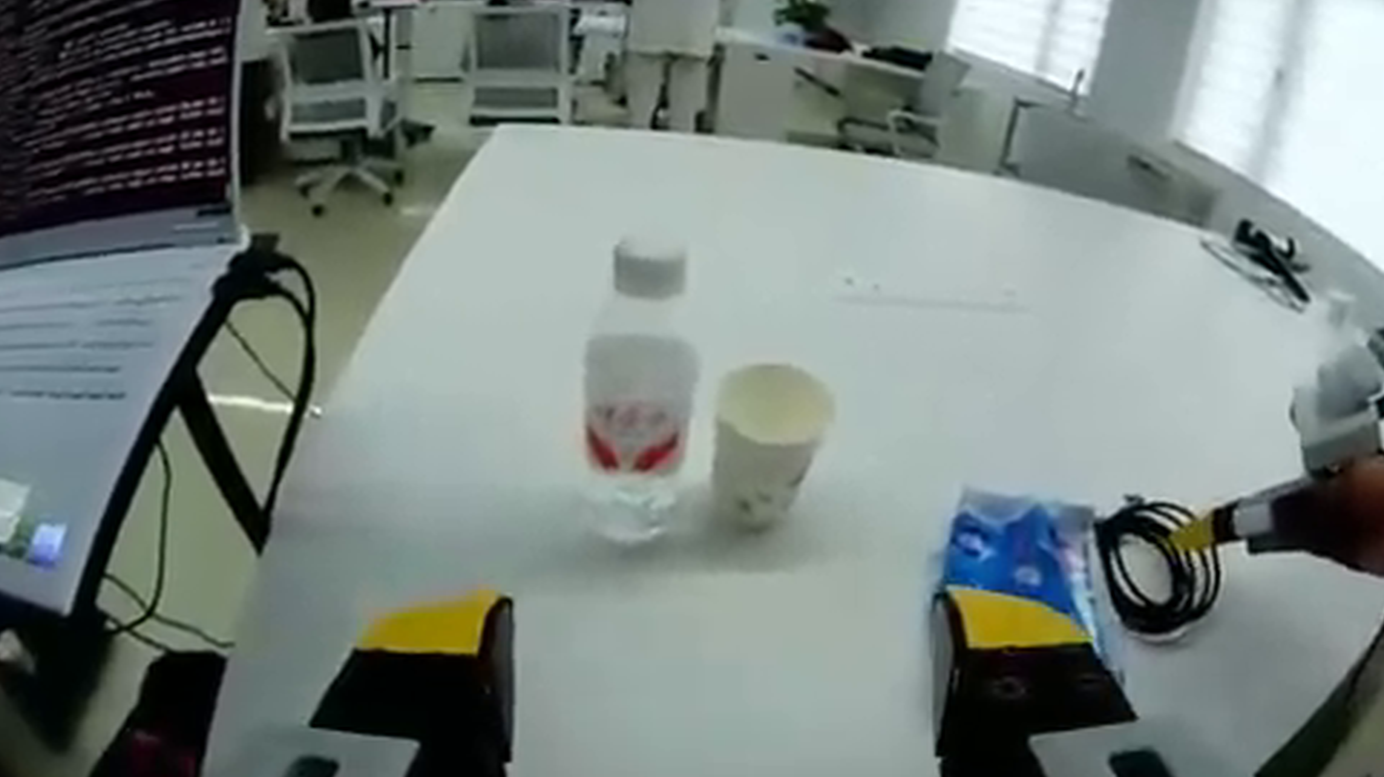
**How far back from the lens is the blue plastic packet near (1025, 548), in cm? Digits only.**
32.4

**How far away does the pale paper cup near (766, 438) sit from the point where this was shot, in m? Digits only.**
0.314

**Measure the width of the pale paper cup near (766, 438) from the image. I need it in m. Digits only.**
0.058

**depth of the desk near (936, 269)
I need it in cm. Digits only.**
74.6

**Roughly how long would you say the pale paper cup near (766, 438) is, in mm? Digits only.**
96

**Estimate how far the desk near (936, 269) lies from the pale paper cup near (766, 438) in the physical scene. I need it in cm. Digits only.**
51.9

